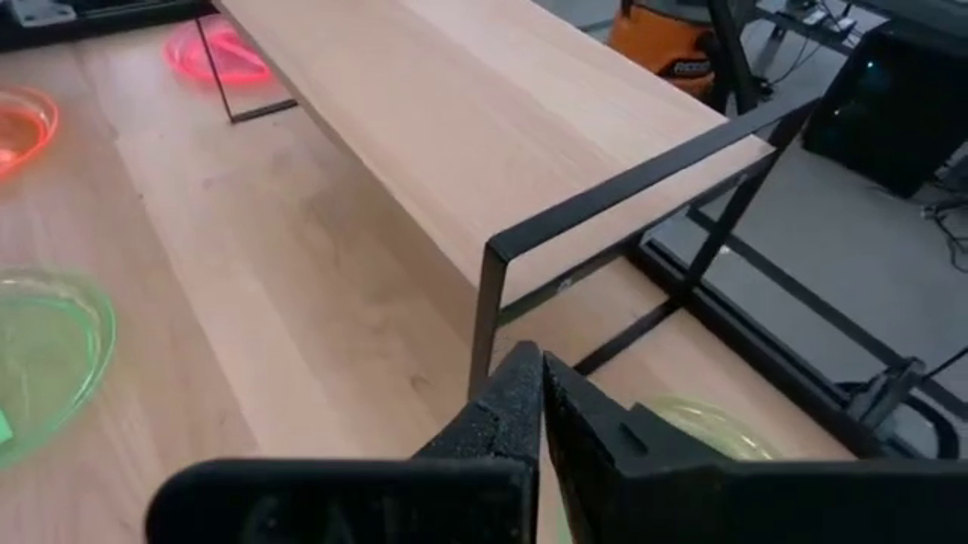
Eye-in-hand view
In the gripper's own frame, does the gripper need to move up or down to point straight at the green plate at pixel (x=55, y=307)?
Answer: down
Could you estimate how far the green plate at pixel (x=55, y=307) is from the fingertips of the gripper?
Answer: 36.2 cm
